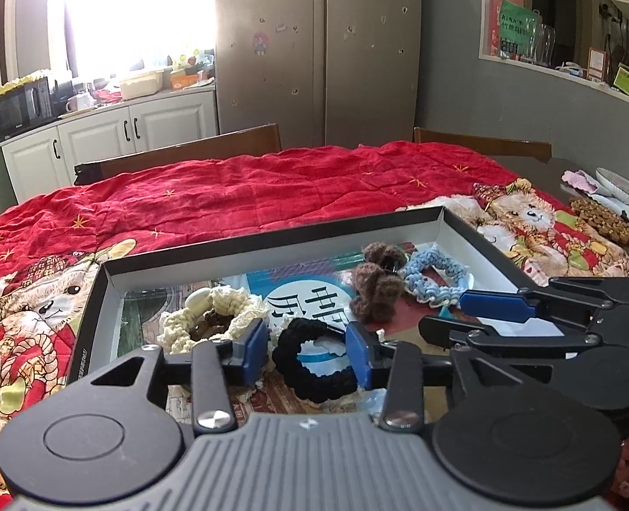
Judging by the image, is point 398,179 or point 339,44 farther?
point 339,44

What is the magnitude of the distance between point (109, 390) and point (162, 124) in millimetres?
1679

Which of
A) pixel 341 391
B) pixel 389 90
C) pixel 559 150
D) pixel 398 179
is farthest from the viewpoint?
pixel 389 90

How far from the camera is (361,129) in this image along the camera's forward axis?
136.4cm

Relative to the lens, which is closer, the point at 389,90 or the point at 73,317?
the point at 73,317

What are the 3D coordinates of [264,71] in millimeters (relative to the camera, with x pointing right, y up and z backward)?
(-198, 729, -1119)

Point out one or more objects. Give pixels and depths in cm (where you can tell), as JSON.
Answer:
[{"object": "black scrunchie", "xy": [313, 363]}, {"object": "black-rimmed tray", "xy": [270, 238], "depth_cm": 26.1}]

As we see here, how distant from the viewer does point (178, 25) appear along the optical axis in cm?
146.2

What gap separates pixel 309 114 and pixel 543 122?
3.041 feet

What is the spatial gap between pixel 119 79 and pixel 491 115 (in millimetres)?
1812

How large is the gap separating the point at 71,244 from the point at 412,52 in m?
1.492

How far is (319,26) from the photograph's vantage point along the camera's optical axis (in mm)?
1060

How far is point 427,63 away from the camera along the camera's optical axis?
50.05 inches

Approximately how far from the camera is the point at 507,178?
0.459 meters

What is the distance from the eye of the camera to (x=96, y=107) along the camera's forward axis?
125.3cm

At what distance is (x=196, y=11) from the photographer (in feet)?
4.729

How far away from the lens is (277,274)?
10.31 inches

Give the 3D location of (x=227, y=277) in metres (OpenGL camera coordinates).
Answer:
(-0.072, -0.018, -0.257)
